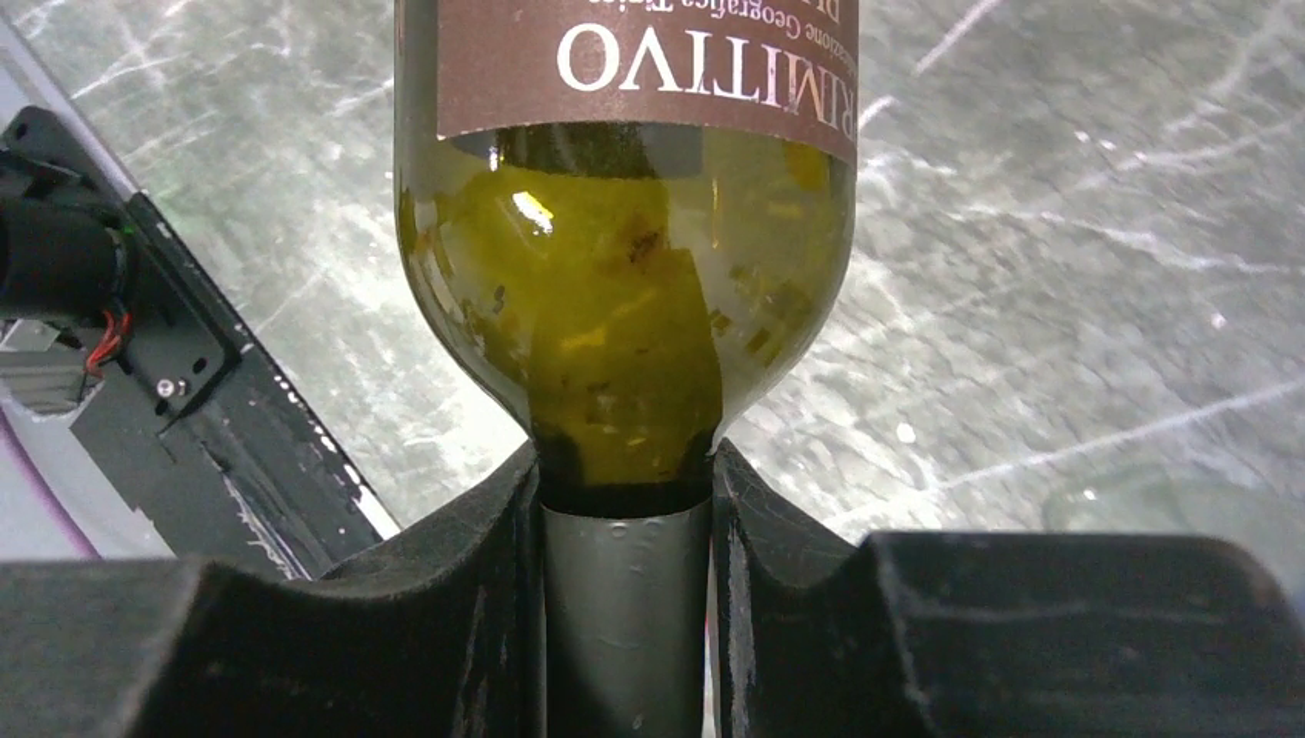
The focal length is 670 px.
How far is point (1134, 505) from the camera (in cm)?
27.8
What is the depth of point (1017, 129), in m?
0.285
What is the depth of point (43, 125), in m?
0.383
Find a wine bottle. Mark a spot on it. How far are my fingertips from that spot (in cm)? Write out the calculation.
Where the fingertips would meet: pixel (638, 450), depth ≈ 14.9 cm
Wine bottle: pixel (627, 131), depth ≈ 7.8 cm
Forward = object depth - fingertip depth = 7.8 - 14.9 = -7.1 cm
Right of the fingertips ≈ 0.1 cm
Down from the fingertips ≈ -4.6 cm
Straight-line distance = √(forward² + right² + down²) = √((-7.1)² + 0.1² + (-4.6)²) = 8.5 cm
